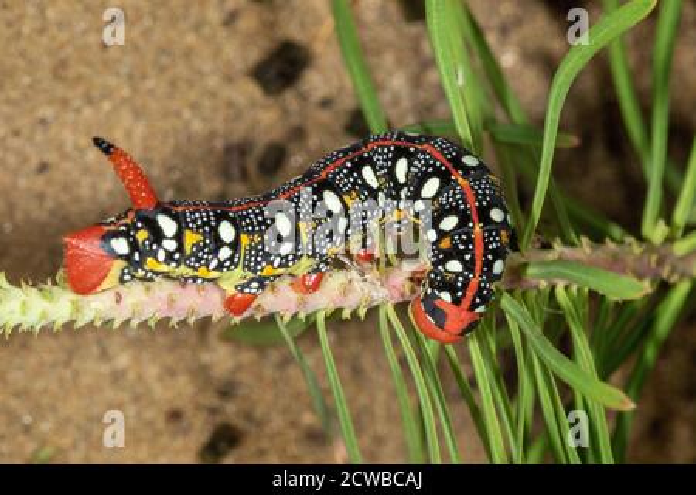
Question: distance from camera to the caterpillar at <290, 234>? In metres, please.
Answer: 0.164

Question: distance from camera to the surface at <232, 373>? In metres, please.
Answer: 0.216

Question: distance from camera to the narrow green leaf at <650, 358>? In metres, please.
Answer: 0.181

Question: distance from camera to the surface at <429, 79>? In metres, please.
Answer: 0.238

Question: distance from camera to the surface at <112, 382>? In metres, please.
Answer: 0.203

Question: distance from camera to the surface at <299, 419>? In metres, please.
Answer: 0.221

